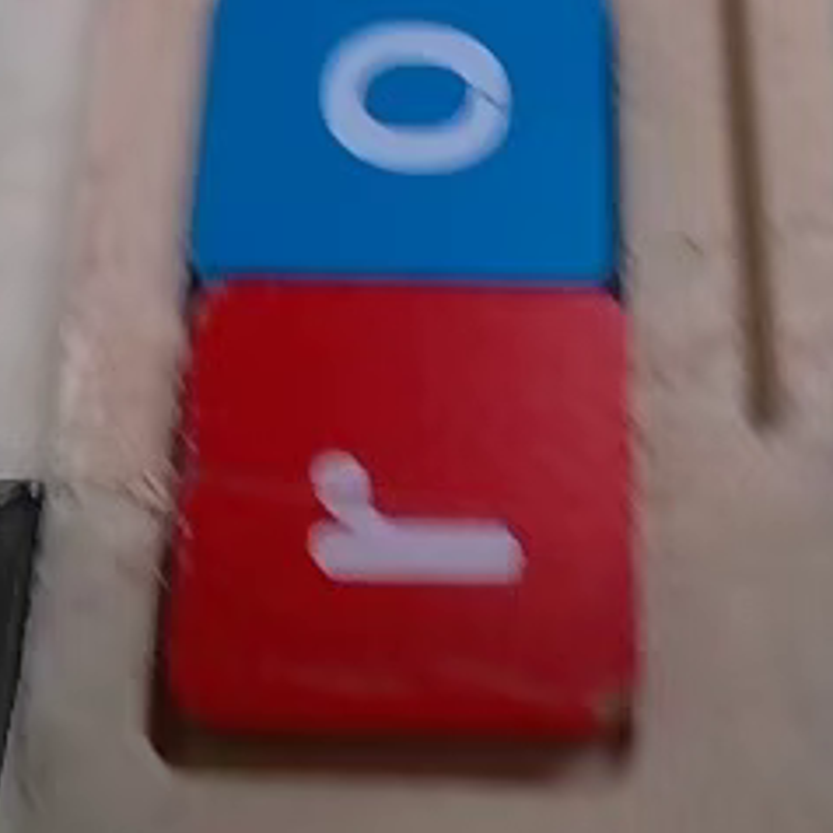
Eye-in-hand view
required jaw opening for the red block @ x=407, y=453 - 2.8 cm.
